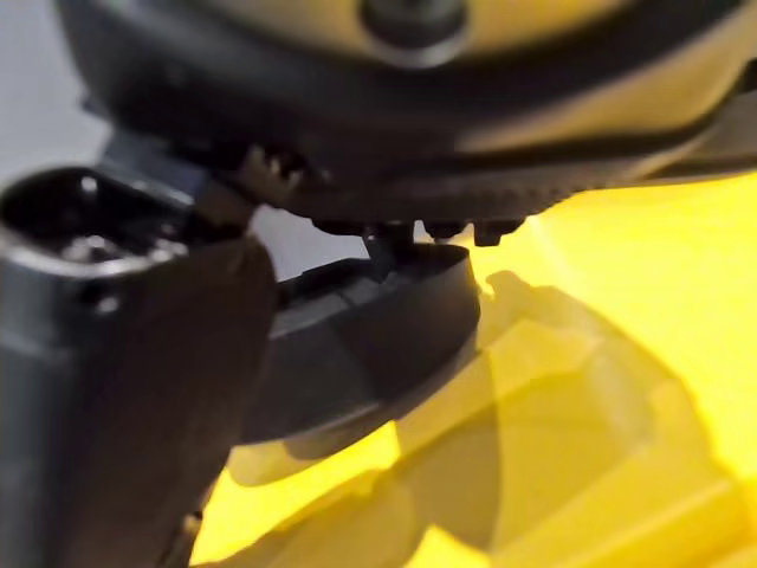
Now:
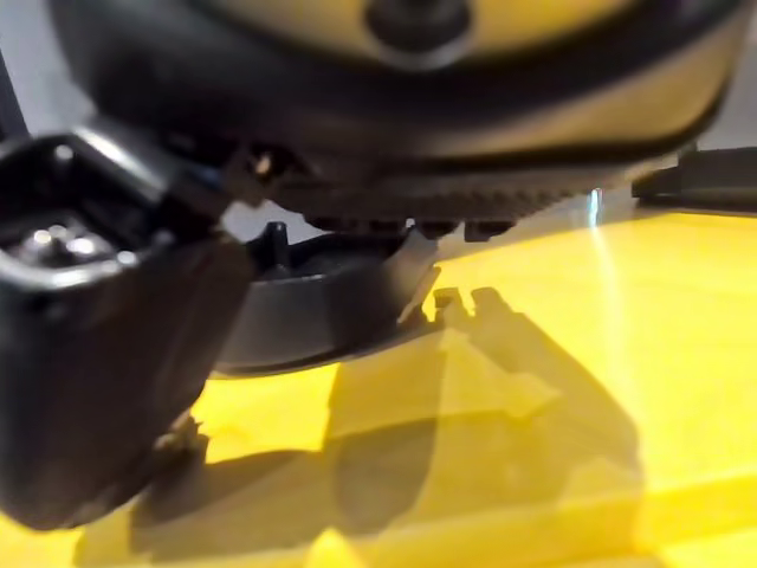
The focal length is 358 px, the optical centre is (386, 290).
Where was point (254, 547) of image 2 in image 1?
out of view
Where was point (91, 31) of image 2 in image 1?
on the gripper
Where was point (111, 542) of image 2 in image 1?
out of view
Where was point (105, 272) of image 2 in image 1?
moved
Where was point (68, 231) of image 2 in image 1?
moved
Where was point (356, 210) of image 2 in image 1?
on the gripper
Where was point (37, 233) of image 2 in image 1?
moved
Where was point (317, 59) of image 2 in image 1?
on the gripper
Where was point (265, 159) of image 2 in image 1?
on the gripper
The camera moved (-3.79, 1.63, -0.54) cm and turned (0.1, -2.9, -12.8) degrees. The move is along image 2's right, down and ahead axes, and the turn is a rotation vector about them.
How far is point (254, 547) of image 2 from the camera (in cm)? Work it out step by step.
Match in image 1: out of view, so can't triangulate
Estimated depth ≈ 8.8 cm
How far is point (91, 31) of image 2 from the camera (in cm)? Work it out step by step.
Match in image 1: it moves with the camera, so can't triangulate
Estimated depth ≈ 4.1 cm
